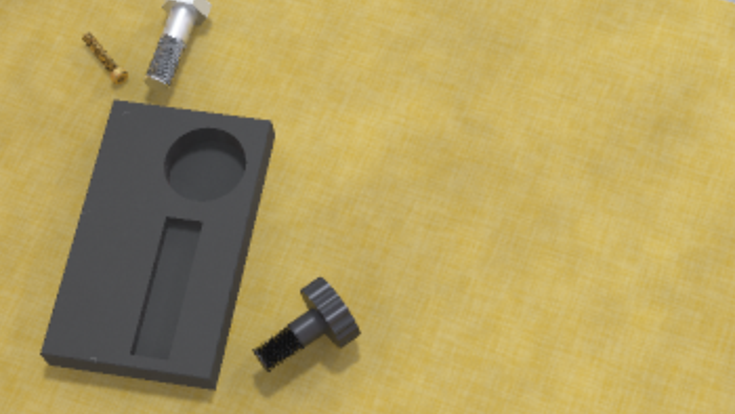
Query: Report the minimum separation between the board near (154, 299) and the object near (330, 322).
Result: 1.4 centimetres
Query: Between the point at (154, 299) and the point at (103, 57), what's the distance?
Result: 12.1 centimetres
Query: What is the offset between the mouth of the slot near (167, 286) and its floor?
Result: 0.6 centimetres
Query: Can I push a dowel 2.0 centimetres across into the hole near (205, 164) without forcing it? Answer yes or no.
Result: yes
